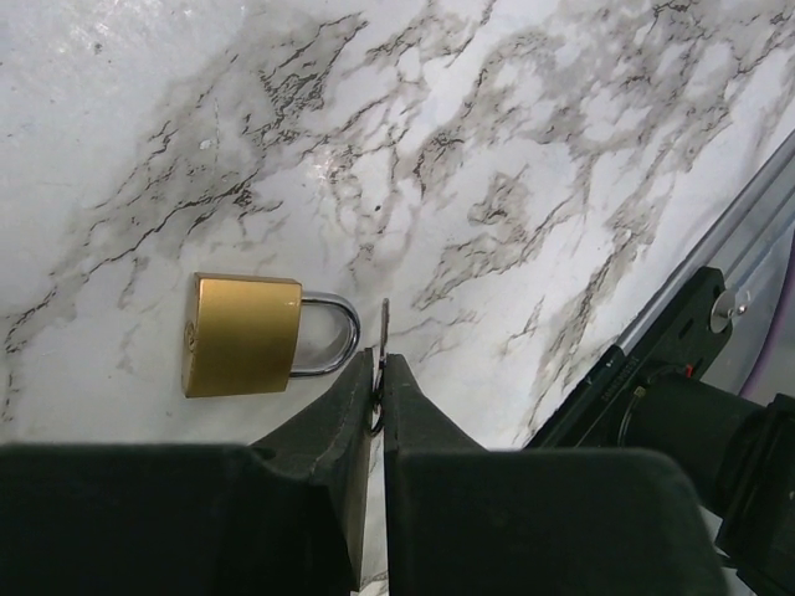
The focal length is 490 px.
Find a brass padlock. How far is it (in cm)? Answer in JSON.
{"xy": [241, 325], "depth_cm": 14.2}
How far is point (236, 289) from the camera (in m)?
0.14
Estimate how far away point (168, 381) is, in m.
0.15
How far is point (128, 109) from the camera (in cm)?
12.4
